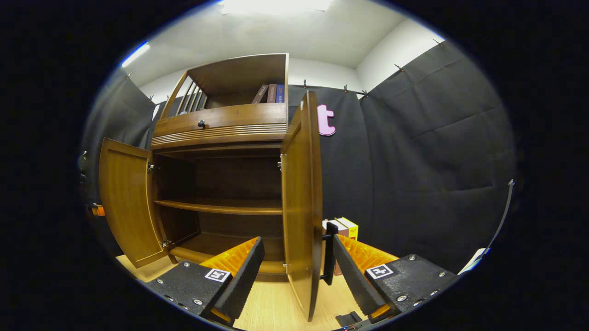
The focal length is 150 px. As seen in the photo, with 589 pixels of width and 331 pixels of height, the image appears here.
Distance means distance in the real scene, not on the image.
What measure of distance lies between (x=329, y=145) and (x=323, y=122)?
0.20m

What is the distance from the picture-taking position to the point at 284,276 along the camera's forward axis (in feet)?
1.31

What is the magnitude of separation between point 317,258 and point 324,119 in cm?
107.1

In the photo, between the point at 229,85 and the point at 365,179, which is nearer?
the point at 229,85

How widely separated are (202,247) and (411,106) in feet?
5.08

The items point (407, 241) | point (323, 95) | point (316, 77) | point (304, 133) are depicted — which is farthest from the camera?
point (316, 77)

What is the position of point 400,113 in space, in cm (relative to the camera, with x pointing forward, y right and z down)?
(75.7, 73.2, -43.7)

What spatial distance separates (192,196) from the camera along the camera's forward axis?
0.64 meters

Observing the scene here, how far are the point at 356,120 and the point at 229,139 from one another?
3.420 ft

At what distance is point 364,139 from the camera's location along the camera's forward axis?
1.05 metres

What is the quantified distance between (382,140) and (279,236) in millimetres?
1046

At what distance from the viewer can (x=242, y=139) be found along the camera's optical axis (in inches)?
16.03

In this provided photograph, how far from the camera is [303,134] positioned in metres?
0.17

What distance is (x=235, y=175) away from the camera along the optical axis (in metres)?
0.76

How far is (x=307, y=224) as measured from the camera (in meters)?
0.16

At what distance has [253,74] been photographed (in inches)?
26.48

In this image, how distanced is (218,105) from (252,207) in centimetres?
80.4

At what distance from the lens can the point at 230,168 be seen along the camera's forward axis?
2.509 feet

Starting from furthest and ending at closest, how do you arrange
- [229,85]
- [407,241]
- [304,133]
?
[229,85]
[407,241]
[304,133]

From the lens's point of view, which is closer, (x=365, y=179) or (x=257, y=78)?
(x=257, y=78)

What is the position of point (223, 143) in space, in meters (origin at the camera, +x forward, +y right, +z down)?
(0.408, -0.224, -0.089)

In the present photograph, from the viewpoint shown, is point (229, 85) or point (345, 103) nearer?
point (229, 85)

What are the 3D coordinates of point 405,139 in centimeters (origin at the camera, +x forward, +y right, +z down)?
(74.2, 71.6, -21.5)
